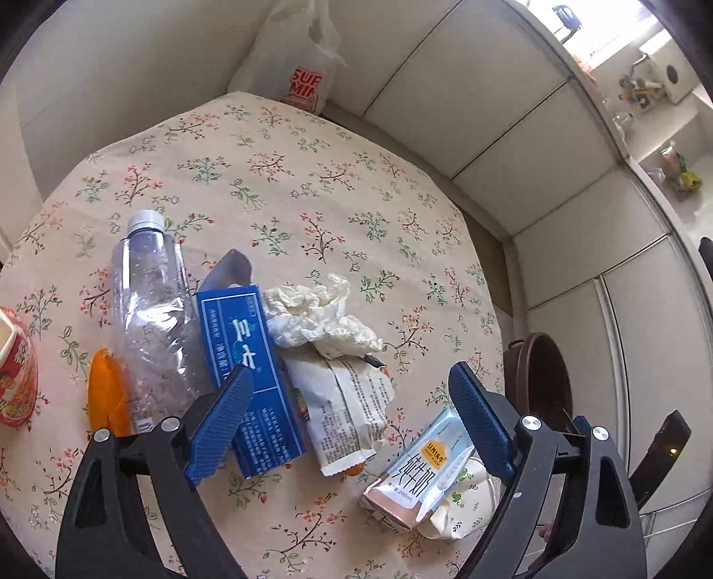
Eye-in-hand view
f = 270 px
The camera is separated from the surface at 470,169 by 88 cm.
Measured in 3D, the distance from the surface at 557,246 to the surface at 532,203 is 21 cm.
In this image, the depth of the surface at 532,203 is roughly 90 cm.
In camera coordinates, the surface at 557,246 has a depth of 82 cm.
